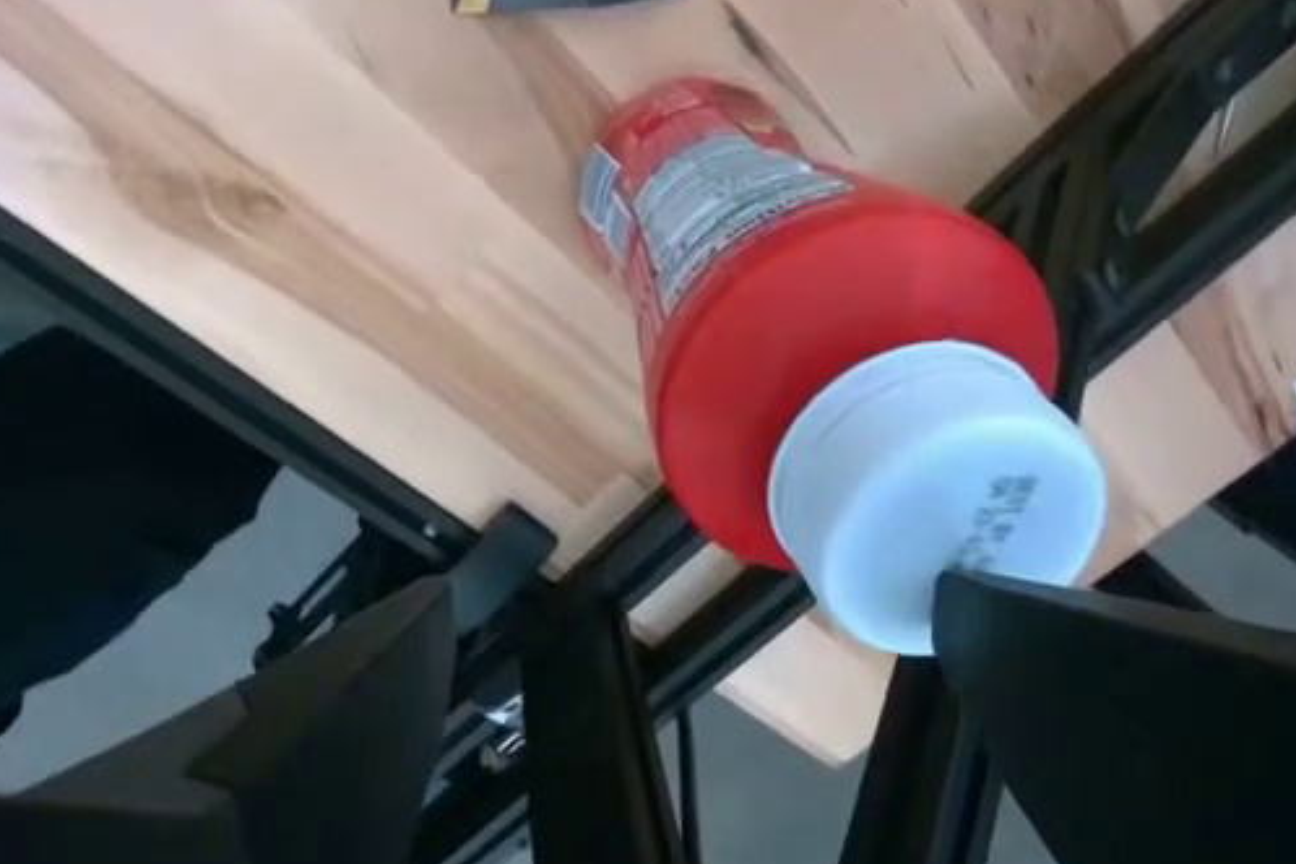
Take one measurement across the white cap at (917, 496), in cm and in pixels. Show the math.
Physical size ≈ 3.7 cm
Opposite edges: (795, 560), (1066, 420)
Size in pixels = √((1066 - 795)² + (560 - 420)²) = 305 px
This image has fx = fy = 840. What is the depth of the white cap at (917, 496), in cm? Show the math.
Depth = focal length · physical size / size in pixels = 840 · 3.7 / 305 = 10.2 cm
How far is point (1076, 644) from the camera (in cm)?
7.8
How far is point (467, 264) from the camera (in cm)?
26.3
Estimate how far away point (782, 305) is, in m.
0.124
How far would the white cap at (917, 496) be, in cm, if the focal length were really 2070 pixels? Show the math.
Depth = focal length · physical size / size in pixels = 2070 · 3.7 / 305 = 25.1 cm
